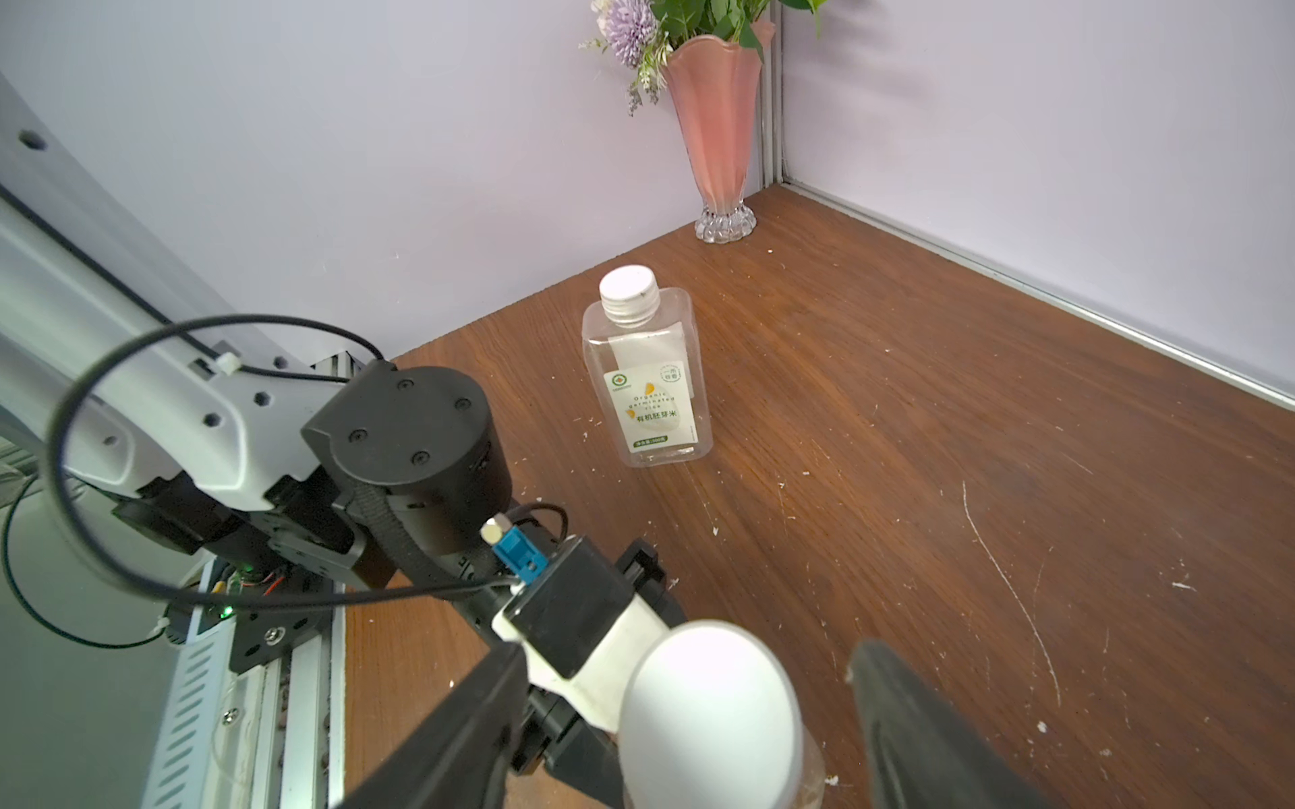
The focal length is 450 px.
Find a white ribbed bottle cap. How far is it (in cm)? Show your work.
Pixel: (631, 296)
Edge pixels: (624, 266), (636, 325)
Apparent size = √((636 − 624)² + (325 − 266)²) = 60 px
Physical size ≈ 4.2 cm
Depth = focal length × physical size ÷ apparent size = 450 × 4.2 ÷ 60 = 31.5 cm
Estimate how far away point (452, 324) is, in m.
0.648
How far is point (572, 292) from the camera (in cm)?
65.0
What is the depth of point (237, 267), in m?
0.510
